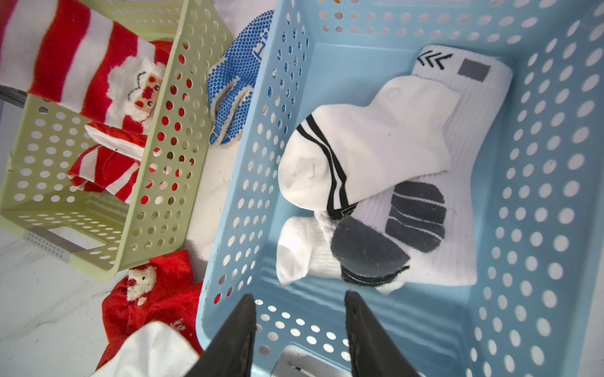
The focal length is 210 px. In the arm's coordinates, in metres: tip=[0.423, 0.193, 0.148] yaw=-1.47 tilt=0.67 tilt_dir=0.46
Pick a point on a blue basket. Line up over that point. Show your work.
Blue basket: at (538, 195)
Where the gripper would land: (330, 261)
Error right in the picture ~ 0.142 m
Error up in the picture ~ 0.052 m
Picture right, in the arm's axes = (cos(yaw), sin(yaw)) = (cos(-1.47), sin(-1.47)) = (0.101, -0.995)
Picture up, in the arm's axes = (-sin(yaw), cos(yaw)) = (0.995, 0.101)
Move = error right * picture right + error up * picture up = 0.142 * (0.101, -0.995) + 0.052 * (0.995, 0.101) = (0.066, -0.136) m
Goal = tip + move = (0.423, 0.193) + (0.066, -0.136) = (0.489, 0.057) m
Distance to move = sqrt(0.066**2 + (-0.136)**2) = 0.151 m
Lined up already (within 0.02 m)? 0.151 >= 0.02, so no
